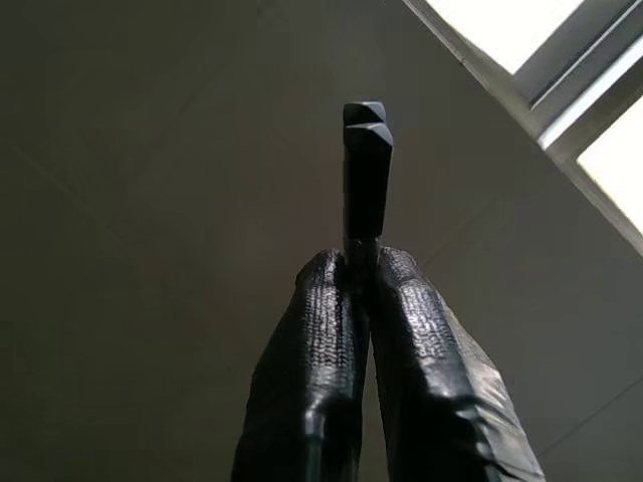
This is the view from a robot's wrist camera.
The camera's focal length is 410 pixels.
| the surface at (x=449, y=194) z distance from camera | 11.6 inches. |
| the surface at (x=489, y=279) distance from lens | 12.2 inches. |
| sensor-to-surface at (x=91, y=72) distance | 11.0 inches. |
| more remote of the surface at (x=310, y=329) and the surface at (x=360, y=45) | The surface at (x=360, y=45). |
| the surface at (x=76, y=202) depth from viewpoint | 11.9 inches. |
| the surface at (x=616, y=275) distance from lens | 12.2 inches. |
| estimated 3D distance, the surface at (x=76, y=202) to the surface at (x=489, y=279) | 12.4 inches. |
